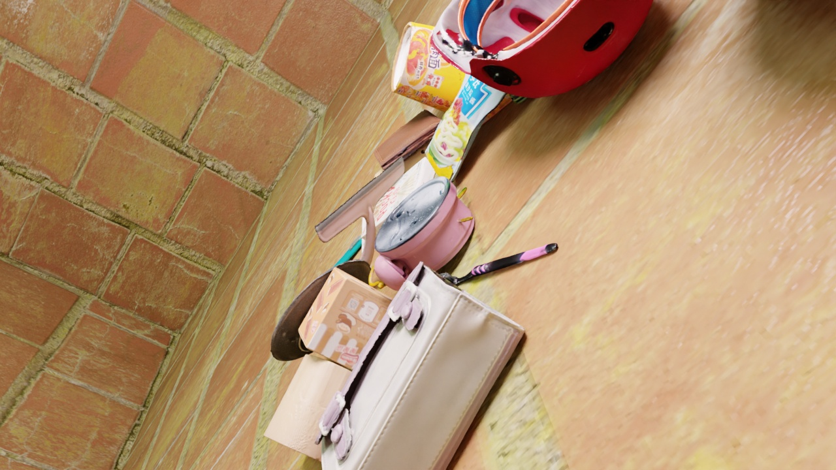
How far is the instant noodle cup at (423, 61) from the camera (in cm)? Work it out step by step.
Edges: (432, 25), (404, 96)
Physical size across the line of sight ≈ 11.9 cm
Apparent size = √((432 − 404)² + (96 − 25)²) = 76 px
Focal length ≈ 600 px
Distance = focal length × physical size / apparent size = 600 × 11.9 / 76 = 93.9 cm
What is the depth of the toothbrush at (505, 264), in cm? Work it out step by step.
Edges: (445, 280), (557, 249)
Physical size across the line of sight ≈ 11.5 cm
Apparent size = √((557 − 445)² + (280 − 249)²) = 116 px
Distance = focal length × physical size / apparent size = 600 × 11.5 / 116 = 59.5 cm
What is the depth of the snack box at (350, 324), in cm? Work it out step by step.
Edges: (365, 283), (323, 357)
Physical size across the line of sight ≈ 10.5 cm
Apparent size = √((365 − 323)² + (357 − 283)²) = 85 px
Distance = focal length × physical size / apparent size = 600 × 10.5 / 85 = 74.1 cm
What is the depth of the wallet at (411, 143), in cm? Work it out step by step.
Edges: (378, 162), (437, 116)
Physical size across the line of sight ≈ 12.1 cm
Apparent size = √((437 − 378)² + (162 − 116)²) = 75 px
Distance = focal length × physical size / apparent size = 600 × 12.1 / 75 = 96.8 cm
